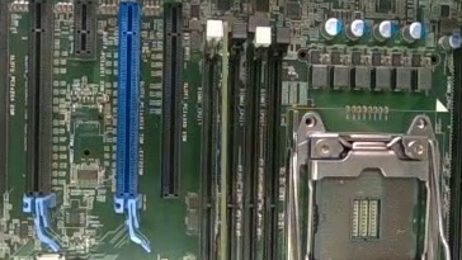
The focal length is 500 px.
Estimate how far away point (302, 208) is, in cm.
24.1
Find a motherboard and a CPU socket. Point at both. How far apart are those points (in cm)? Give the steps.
Motherboard: at (146, 108), depth ≈ 23.7 cm
CPU socket: at (367, 240), depth ≈ 24.3 cm
Offset across the image ≈ 12.4 cm
Depth offset = 24.3 - 23.7 = 0.6 cm
Total distance = sqrt(offset across the image^2 + depth offset^2) = sqrt(12.4^2 + 0.6^2) = 12.4 cm
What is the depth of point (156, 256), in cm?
23.9
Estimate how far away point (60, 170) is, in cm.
23.5
